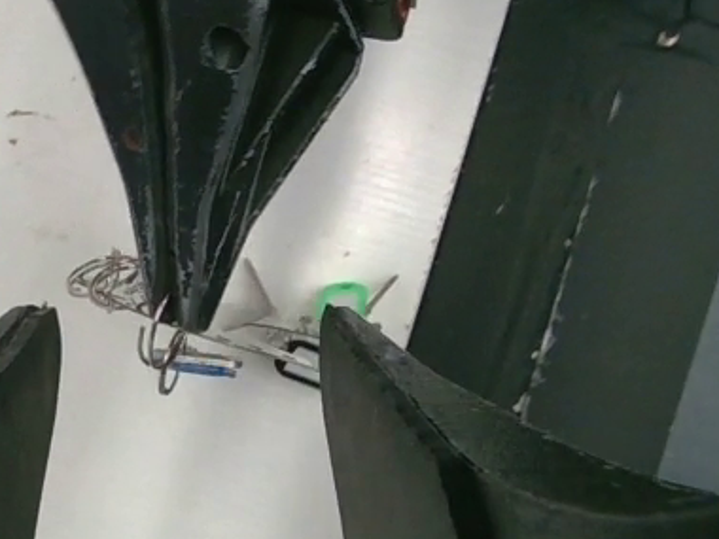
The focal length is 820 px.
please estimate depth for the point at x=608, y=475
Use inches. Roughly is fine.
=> 3
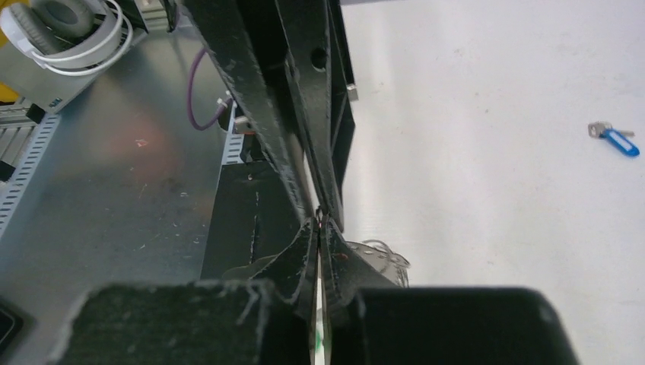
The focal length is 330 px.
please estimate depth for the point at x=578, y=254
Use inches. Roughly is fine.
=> 15
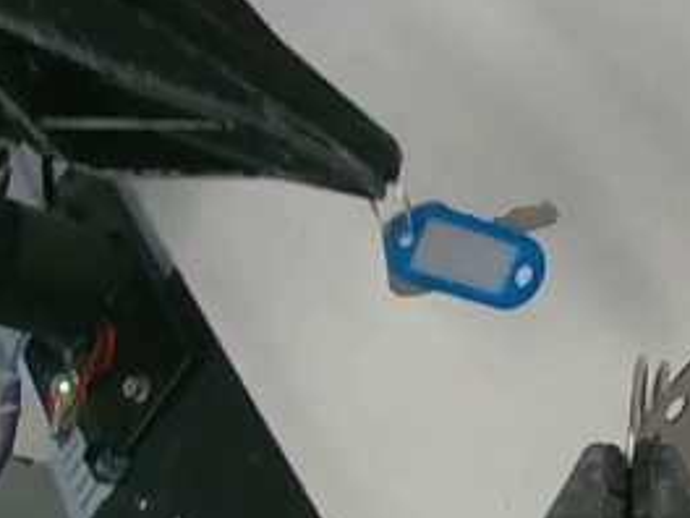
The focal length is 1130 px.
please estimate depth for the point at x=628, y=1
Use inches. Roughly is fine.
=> 17
